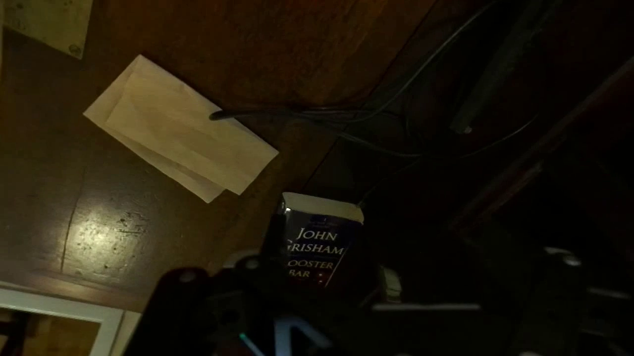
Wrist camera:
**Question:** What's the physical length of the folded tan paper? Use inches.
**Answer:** 7.2 inches

